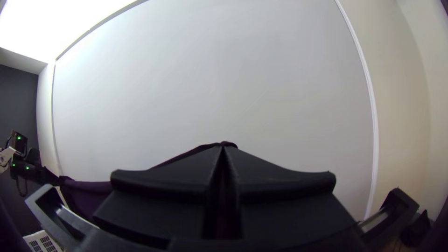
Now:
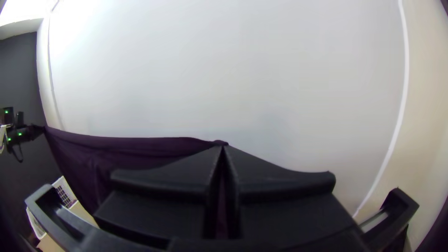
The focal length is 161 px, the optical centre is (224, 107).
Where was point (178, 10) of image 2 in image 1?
[185, 77]
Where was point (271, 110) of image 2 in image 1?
[266, 147]
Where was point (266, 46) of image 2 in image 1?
[254, 100]
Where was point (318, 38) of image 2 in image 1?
[291, 86]
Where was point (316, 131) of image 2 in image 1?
[305, 157]
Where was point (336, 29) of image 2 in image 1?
[304, 74]
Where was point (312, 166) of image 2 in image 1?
hidden
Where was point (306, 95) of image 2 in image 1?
[291, 130]
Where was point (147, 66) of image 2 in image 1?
[161, 123]
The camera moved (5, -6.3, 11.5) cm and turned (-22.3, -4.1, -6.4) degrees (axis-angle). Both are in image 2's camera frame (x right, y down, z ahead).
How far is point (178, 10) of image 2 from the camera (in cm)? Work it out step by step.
In image 1: (185, 77)
Lens distortion: too large to triangulate
Estimated depth: about 38.5 cm
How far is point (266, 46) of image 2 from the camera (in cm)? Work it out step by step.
In image 1: (254, 100)
Lens distortion: small
With the camera's turn undone = (254, 100) rotated by (22.3, 4.1, 6.4) degrees = (274, 37)
Shift in y = 37 - 46 = -9 px, too small to triangulate
Estimated depth: about 38.3 cm
